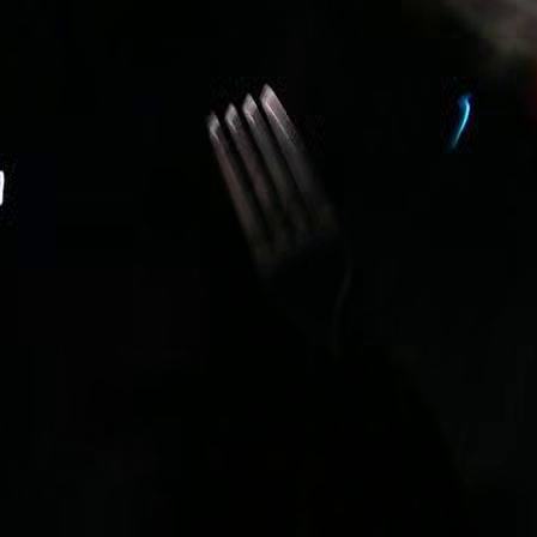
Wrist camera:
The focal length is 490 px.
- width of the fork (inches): 0.9
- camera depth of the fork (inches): 4.5
